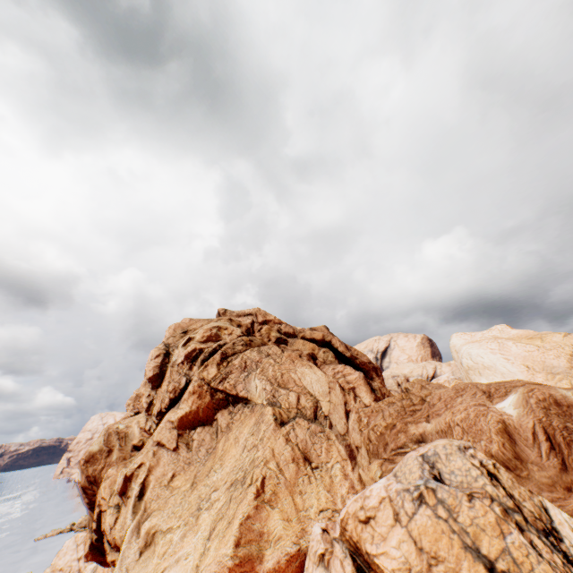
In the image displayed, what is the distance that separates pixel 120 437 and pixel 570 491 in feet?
136

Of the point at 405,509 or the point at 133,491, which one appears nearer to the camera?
the point at 405,509

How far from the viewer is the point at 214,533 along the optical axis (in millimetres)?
17719

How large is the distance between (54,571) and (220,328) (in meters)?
45.5

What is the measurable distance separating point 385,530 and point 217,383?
1659 centimetres

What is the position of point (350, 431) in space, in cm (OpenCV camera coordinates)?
(579, 1308, 2592)

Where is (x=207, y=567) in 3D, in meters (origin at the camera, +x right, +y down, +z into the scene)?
(-4.45, 15.77, 16.09)

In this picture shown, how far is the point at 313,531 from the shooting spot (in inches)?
716

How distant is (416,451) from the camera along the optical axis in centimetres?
1914

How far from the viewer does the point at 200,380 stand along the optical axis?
26.2m

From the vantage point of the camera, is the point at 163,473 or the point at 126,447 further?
the point at 126,447

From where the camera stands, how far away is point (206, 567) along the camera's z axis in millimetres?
16125

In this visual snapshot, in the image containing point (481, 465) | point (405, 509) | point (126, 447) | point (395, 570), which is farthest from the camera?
point (126, 447)

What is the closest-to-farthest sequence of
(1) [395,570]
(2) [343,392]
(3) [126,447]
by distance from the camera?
(1) [395,570]
(2) [343,392]
(3) [126,447]

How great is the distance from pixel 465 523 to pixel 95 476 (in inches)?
1572

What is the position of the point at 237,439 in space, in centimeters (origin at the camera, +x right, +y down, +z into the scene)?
(-393, 1228, 2305)

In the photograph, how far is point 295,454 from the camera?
858 inches

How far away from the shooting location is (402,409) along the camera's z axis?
1005 inches

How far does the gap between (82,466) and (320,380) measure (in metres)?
32.5

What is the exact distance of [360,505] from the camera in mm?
16719

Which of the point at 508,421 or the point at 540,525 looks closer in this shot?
the point at 540,525

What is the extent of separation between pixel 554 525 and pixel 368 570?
401 inches

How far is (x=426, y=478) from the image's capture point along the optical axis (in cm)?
1650
